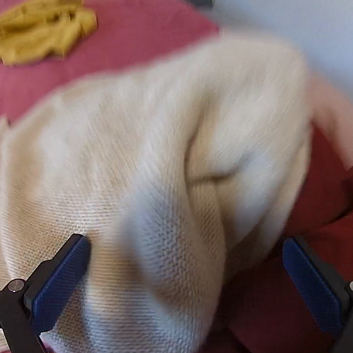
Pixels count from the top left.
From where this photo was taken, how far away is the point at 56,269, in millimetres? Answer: About 73 millimetres.
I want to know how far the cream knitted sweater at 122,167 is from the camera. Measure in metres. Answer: About 0.11 metres.
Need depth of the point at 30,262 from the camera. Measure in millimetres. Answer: About 92 millimetres.
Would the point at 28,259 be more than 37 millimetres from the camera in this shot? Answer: Yes.
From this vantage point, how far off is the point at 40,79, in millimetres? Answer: About 258 millimetres.
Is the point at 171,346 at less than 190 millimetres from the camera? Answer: Yes.
